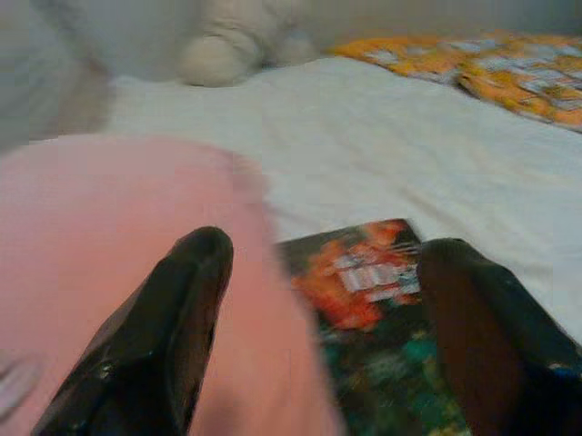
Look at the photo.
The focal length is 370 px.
the spot at (362, 91) depth estimate ... 83.3 cm
estimated depth of the spot at (336, 128) ... 65.3 cm
the spot at (196, 168) camera depth ... 28.2 cm
distance camera to the spot at (205, 54) ... 93.1 cm
